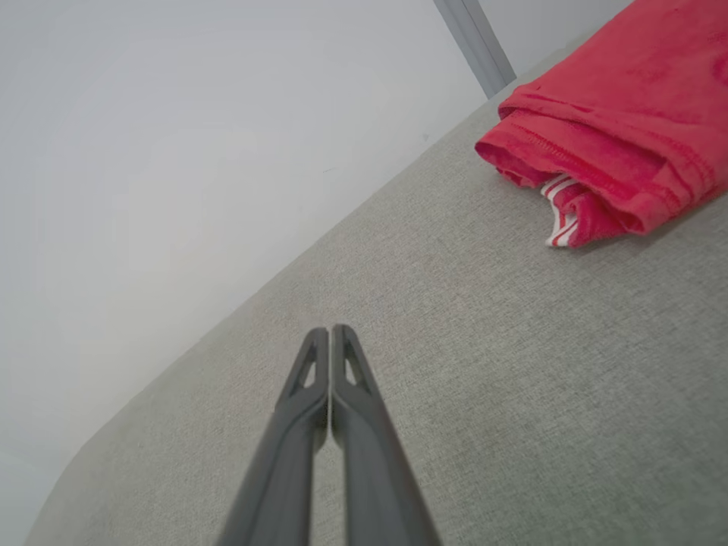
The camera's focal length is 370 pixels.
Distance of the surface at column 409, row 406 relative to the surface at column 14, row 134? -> about 24.8 in
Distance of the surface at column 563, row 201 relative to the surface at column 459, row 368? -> about 4.2 in
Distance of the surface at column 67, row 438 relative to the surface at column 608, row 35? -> about 42.3 in
